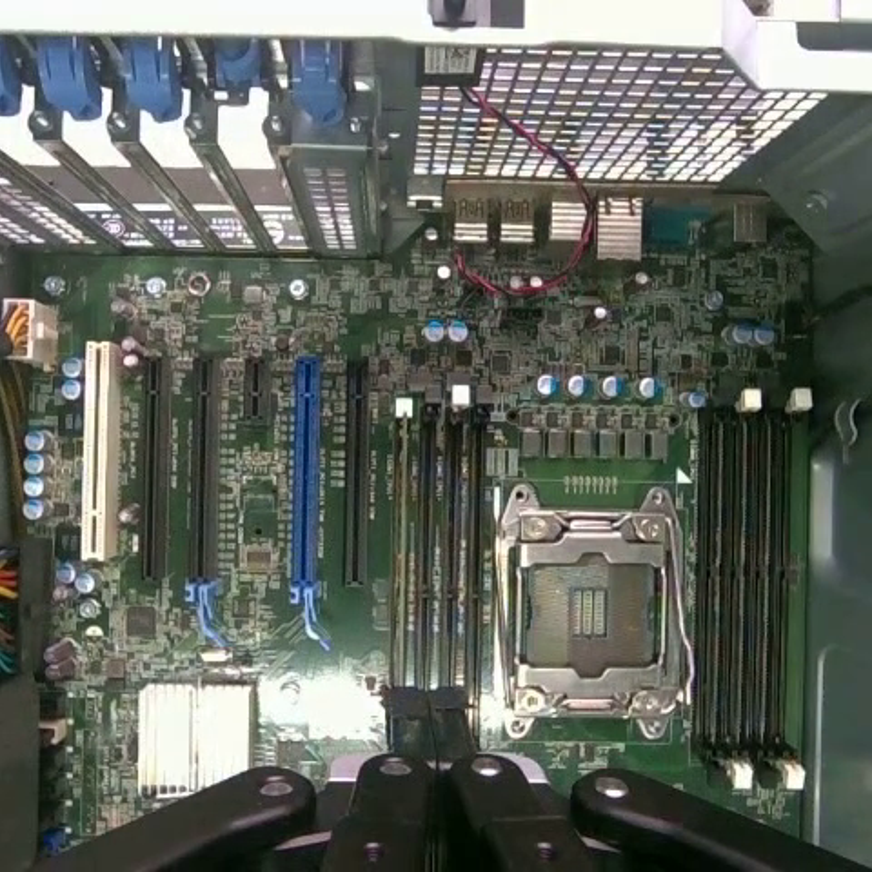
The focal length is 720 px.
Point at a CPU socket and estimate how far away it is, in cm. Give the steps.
Position in the image: (593, 640)
Opposite edges: (594, 511), (594, 714)
Span in the image = 714 - 511 = 203 px
Physical span ~ 8.2 cm
Distance = focal length * physical span / span in the image = 720 * 8.2 / 203 = 29.1 cm
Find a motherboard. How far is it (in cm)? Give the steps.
Position in the image: (329, 482)
Opposite edges: (46, 534), (805, 527)
Span in the image = sqrt((805 - 46)**2 + (534 - 527)**2) = 759 px
Physical span ~ 31.2 cm
Distance = focal length * physical span / span in the image = 720 * 31.2 / 759 = 29.6 cm
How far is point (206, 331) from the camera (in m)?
0.294
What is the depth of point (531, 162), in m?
0.244
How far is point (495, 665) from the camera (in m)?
0.291
